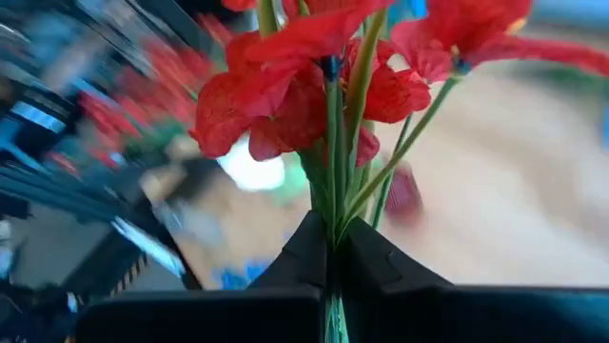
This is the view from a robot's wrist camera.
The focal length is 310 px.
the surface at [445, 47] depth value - 10.1 cm
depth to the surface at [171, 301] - 3.4 cm
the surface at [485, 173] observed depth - 45.5 cm
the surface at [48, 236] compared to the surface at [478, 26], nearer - the surface at [478, 26]
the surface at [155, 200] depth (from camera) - 75.8 cm
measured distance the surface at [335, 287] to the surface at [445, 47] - 8.5 cm
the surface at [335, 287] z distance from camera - 9.4 cm
